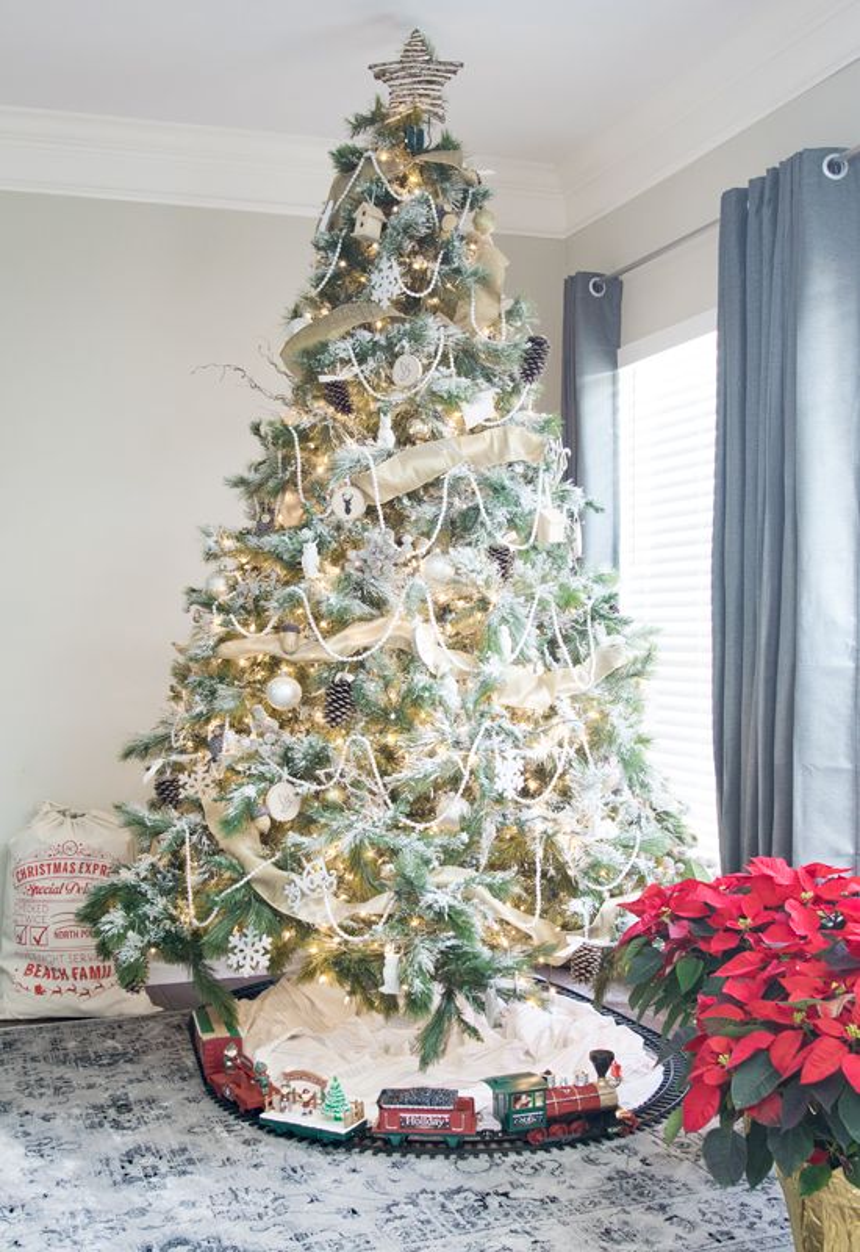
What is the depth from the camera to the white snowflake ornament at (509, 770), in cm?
278.7
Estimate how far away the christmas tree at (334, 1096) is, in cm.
267.6
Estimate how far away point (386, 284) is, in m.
3.045
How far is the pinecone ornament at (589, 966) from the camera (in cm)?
295.9
